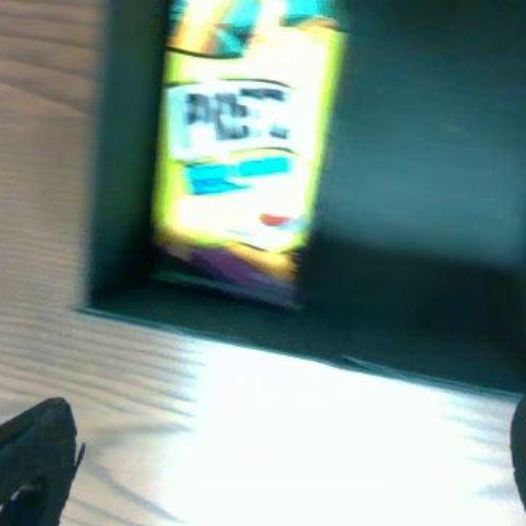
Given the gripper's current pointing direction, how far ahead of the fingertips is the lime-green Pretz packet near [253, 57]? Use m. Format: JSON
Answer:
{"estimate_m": 0.164}
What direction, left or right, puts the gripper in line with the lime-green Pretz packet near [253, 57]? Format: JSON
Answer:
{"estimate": "left"}
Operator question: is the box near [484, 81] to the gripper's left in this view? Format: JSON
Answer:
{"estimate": false}
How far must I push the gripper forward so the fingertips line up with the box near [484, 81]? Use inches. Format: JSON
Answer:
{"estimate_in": 6.9}
